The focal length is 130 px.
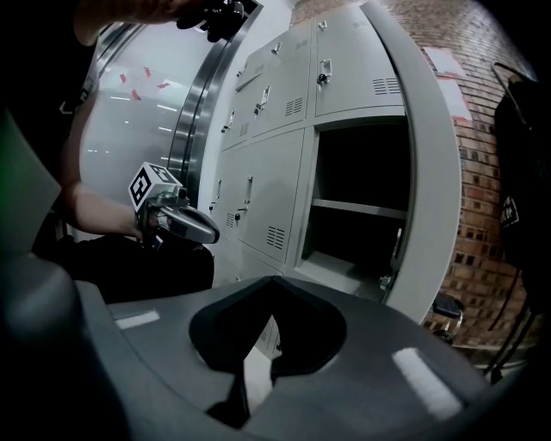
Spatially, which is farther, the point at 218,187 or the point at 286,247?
the point at 218,187

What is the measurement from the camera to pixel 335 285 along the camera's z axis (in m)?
0.295

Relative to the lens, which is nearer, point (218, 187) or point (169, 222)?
point (169, 222)

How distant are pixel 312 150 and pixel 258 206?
26.0 centimetres

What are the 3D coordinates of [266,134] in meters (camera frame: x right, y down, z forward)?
(-0.036, -0.324, 0.451)

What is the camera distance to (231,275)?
60.5cm

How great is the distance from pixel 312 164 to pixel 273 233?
9.62 inches

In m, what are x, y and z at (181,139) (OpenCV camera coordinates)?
(-0.618, -0.515, 0.664)

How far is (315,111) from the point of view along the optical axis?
1.045 feet

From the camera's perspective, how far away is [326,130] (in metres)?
0.326

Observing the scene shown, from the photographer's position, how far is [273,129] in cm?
42.7

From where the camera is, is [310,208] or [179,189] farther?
[310,208]

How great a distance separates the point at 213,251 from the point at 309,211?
655 mm

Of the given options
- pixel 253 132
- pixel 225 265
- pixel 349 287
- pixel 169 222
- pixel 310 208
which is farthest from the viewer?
pixel 225 265

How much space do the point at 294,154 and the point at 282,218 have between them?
19.9 centimetres

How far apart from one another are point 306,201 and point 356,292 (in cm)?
27.0

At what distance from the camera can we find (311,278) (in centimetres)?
32.6

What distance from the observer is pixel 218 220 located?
2.293 feet

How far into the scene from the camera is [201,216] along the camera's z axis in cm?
24.2

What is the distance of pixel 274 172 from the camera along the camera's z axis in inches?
16.61

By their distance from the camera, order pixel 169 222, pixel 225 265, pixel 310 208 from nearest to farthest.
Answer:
pixel 169 222 → pixel 310 208 → pixel 225 265

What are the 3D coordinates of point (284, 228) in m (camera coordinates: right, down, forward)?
(0.027, 0.031, 0.391)

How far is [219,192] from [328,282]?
2.215 feet
